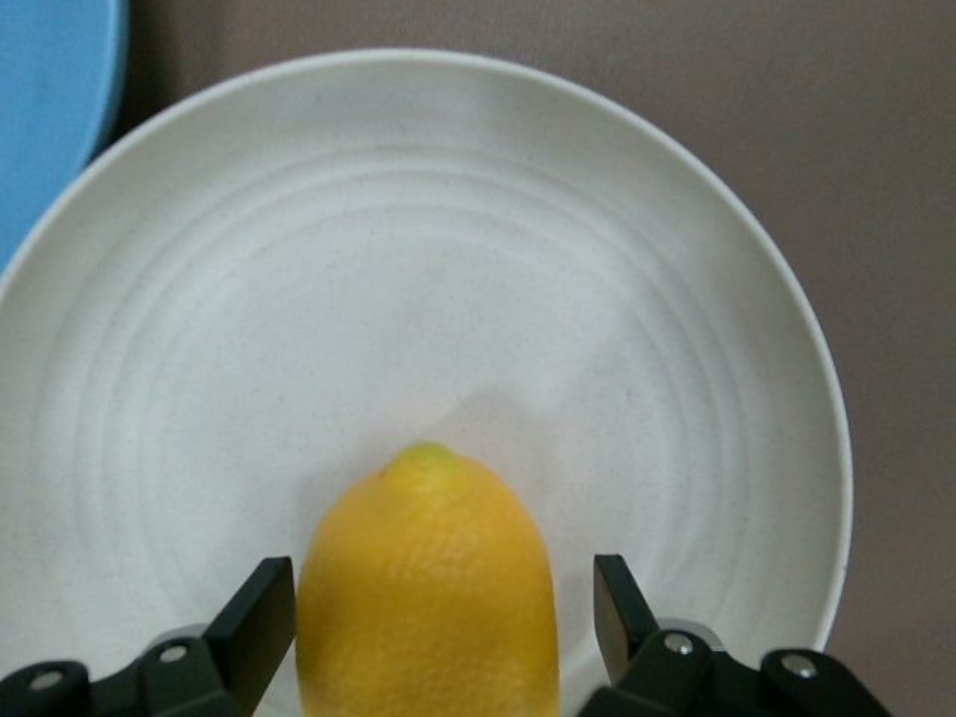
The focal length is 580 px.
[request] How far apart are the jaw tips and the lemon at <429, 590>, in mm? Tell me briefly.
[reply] The lemon at <429, 590> sits 43 mm from the gripper's fingertips.
